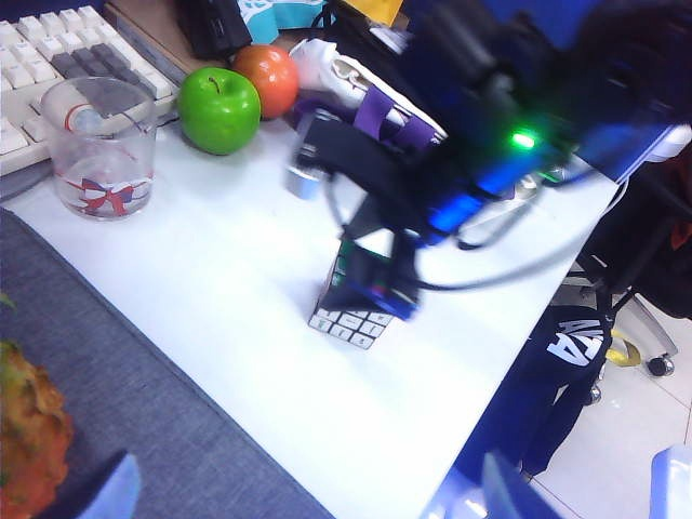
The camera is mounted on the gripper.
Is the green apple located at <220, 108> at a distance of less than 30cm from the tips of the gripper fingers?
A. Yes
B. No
B
